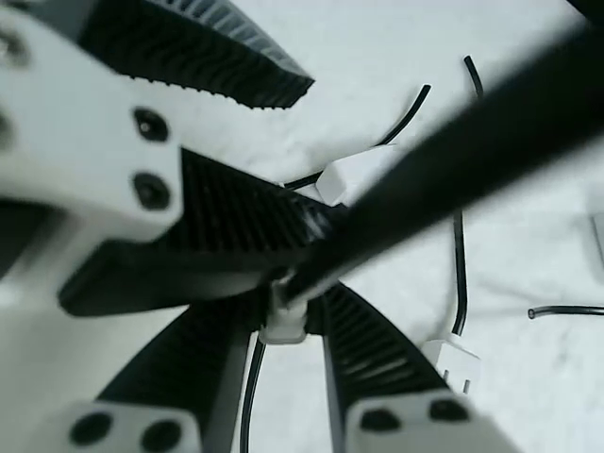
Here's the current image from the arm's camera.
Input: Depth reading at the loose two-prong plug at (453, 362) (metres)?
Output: Roughly 0.219 m.
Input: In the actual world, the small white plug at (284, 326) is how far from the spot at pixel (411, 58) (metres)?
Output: Roughly 0.250 m.
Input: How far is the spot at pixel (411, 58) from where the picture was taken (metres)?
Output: Roughly 0.306 m.
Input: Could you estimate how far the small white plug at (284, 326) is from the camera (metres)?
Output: Roughly 0.121 m.
